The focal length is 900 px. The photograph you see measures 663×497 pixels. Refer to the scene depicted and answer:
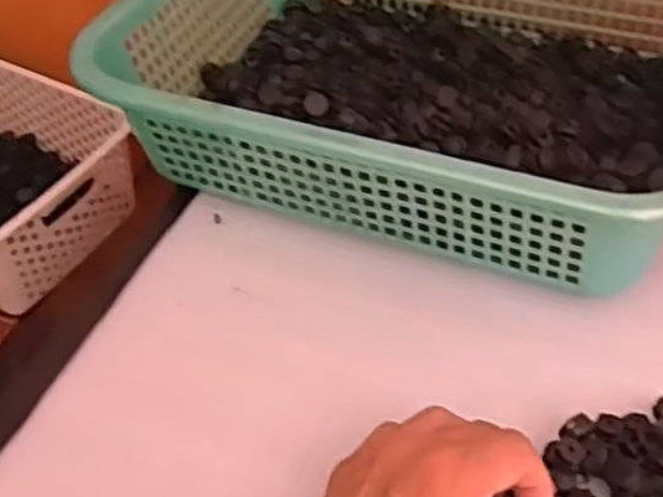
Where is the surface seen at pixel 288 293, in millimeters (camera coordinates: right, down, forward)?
(-26, 27, 541)

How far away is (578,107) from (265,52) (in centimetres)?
23.6

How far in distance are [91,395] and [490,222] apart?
241 millimetres

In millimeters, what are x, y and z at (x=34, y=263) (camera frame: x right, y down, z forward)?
(-269, 13, 806)

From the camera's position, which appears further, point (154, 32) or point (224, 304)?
point (154, 32)

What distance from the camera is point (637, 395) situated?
0.460 metres

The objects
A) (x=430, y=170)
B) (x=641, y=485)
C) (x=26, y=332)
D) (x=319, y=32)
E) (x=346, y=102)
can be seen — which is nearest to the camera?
(x=641, y=485)

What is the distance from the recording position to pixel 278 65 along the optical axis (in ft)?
2.187

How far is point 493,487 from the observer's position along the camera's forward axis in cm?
37.1

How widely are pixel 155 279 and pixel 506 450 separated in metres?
0.250

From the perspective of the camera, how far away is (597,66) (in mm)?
639

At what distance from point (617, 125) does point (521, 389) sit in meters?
0.192

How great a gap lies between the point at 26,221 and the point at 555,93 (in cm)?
45.4

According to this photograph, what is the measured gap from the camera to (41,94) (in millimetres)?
952

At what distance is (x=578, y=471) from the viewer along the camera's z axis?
432 mm

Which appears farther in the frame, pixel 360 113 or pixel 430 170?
pixel 360 113

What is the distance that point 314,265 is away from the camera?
55.3 centimetres

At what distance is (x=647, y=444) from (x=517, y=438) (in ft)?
0.276

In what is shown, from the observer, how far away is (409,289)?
53.8cm

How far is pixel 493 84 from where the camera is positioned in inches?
23.63

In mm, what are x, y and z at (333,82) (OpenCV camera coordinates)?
(2, -116, 624)

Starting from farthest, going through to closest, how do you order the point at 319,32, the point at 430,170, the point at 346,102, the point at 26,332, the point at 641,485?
the point at 26,332, the point at 319,32, the point at 346,102, the point at 430,170, the point at 641,485

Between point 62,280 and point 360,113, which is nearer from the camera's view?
point 360,113
